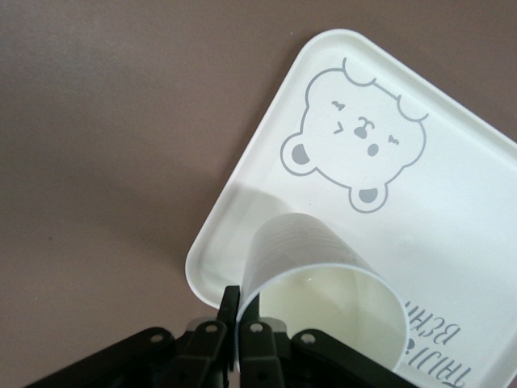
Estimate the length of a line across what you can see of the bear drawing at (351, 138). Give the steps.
Physical span ≈ 9.0 cm
Opposite edges: (305, 107), (401, 171)
Span in pixels = √((401 - 305)² + (171 - 107)²) = 115 px
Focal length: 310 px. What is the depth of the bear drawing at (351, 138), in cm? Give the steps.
Distance from the camera = focal length × physical span / span in pixels = 310 × 9.0 / 115 = 24.3 cm
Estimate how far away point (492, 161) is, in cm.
24.7
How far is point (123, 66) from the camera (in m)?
0.212
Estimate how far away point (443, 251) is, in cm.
25.8
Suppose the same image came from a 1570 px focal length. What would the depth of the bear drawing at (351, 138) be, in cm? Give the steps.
Distance from the camera = focal length × physical span / span in pixels = 1570 × 9.0 / 115 = 122.9 cm
